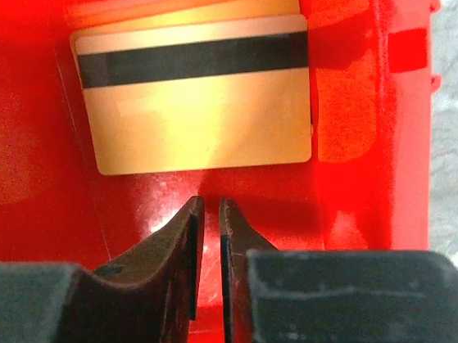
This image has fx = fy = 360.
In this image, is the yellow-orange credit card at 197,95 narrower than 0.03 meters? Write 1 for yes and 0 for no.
0
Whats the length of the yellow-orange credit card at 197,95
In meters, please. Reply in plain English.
I make the yellow-orange credit card at 197,95 about 0.086 meters.
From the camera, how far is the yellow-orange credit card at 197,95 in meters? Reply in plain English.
0.135 meters or so.
